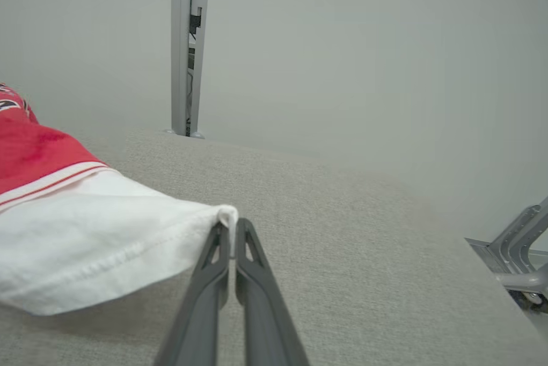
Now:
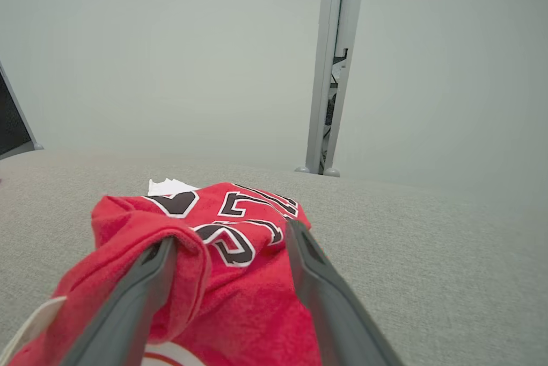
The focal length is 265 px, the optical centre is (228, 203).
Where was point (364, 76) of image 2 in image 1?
[219, 40]
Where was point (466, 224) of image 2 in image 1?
[261, 174]
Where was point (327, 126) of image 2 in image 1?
[190, 89]
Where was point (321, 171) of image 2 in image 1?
[187, 134]
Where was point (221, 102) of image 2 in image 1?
[74, 49]
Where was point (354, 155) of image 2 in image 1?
[216, 120]
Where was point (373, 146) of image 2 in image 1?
[231, 113]
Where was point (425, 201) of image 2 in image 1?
[238, 156]
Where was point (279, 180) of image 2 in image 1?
[107, 133]
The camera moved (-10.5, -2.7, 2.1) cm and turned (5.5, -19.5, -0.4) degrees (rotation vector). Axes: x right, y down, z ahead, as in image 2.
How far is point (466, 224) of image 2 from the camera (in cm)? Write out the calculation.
Match in image 1: (261, 174)
Lens distortion: too large to triangulate
Depth: about 27.1 cm
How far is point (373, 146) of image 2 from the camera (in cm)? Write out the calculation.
Match in image 1: (231, 113)
Lens distortion: small
With the camera's turn undone = (231, 113) rotated by (-5.5, 19.5, 0.4) degrees = (324, 136)
Parallax in x = 324 - 373 = -49 px
Pixels from centre = 324 - 228 = 96 px
Depth = (focal length * move right - pixels from centre * move ahead) / parallax = (265 * (-10.5) - 96 * 2.1) / (-49) = (-2782.5 - 201.6) / (-49) = -2984.1 / (-49) = 60.9 cm
